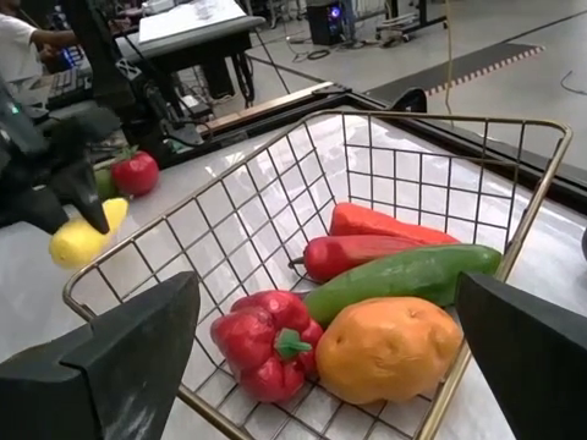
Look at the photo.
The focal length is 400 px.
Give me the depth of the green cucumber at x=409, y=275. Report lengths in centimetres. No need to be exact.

29

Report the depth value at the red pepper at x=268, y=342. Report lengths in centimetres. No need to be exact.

26

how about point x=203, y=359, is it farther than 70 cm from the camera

no

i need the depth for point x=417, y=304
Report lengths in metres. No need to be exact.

0.26

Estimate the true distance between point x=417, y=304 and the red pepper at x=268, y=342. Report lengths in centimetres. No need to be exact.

10

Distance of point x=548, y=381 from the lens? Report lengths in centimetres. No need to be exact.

7

